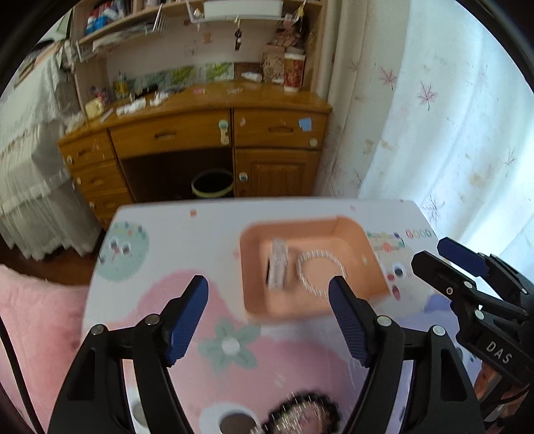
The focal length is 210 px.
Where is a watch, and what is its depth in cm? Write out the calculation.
Pixel: (278, 265)
Edge pixels: (275, 289), (281, 239)
Span in the image = sqrt((281 - 275)^2 + (289 - 239)^2) = 50 px
True span ≈ 6.1 cm
Distance = focal length * true span / span in the image = 210 * 6.1 / 50 = 25.6 cm
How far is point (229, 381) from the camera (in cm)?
18.1
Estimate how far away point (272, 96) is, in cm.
64.9
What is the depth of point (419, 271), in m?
0.113
